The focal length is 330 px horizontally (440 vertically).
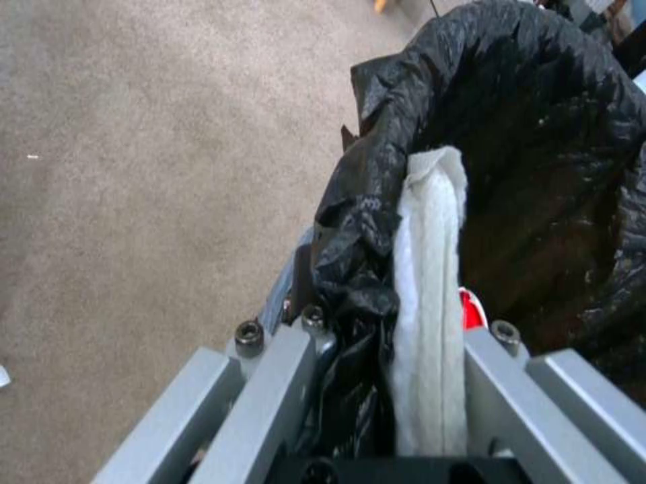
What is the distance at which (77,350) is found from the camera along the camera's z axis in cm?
39.1

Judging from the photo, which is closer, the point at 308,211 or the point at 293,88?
the point at 308,211

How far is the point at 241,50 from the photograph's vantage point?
72.5 centimetres

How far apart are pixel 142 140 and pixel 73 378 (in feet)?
0.932

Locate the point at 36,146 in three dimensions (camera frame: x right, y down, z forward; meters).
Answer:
(-0.389, -0.095, 0.448)

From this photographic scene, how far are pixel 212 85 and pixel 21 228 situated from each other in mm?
360

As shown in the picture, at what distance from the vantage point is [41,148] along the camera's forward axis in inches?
17.72

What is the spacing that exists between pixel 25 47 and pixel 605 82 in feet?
2.258

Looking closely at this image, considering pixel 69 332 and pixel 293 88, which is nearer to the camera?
pixel 69 332

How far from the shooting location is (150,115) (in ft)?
1.812

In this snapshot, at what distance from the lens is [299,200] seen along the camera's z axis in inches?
25.60

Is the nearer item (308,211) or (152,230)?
(152,230)

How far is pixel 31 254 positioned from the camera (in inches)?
15.81

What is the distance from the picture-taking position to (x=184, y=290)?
47.8 cm

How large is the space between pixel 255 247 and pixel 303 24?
550 millimetres

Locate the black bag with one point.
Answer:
(363, 222)

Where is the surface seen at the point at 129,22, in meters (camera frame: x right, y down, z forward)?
(-0.352, -0.300, 0.603)

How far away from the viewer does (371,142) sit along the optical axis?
120 mm
